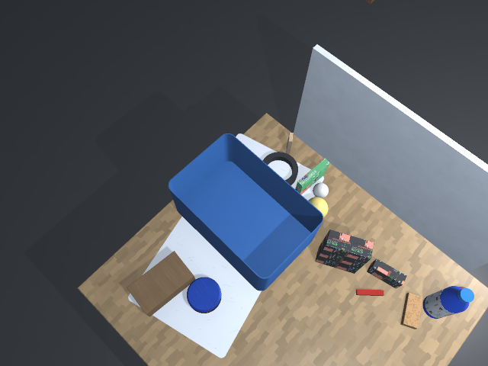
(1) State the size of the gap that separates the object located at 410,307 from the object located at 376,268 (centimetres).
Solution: Approximately 2.8cm.
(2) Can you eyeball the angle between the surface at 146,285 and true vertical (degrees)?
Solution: Approximately 90 degrees.
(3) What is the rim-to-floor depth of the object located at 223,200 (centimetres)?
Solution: Approximately 15.6cm.
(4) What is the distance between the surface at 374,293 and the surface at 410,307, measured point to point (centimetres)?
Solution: Approximately 9.0cm.
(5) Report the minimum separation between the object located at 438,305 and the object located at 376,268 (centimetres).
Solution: Approximately 7.2cm.
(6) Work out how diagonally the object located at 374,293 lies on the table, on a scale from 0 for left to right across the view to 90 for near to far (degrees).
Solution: Approximately 2 degrees.
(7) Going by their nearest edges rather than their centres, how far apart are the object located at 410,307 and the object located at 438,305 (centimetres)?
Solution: Approximately 0.8cm.
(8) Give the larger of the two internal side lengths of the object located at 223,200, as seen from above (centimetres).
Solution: Approximately 32.9cm.
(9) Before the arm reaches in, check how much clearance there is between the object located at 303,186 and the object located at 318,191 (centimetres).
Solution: Approximately 0.9cm.
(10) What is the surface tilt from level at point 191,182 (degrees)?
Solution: Approximately 90 degrees.
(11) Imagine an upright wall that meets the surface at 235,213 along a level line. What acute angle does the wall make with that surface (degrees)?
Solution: Approximately 90 degrees.
